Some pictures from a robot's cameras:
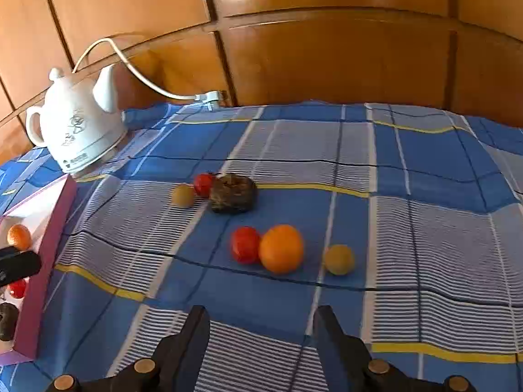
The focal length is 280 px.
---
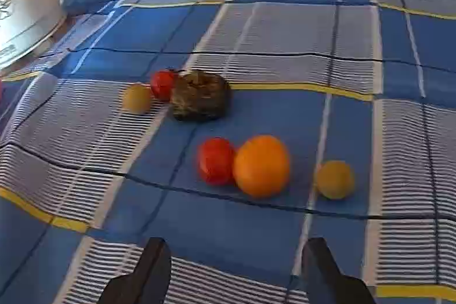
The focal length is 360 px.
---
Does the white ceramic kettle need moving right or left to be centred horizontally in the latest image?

right

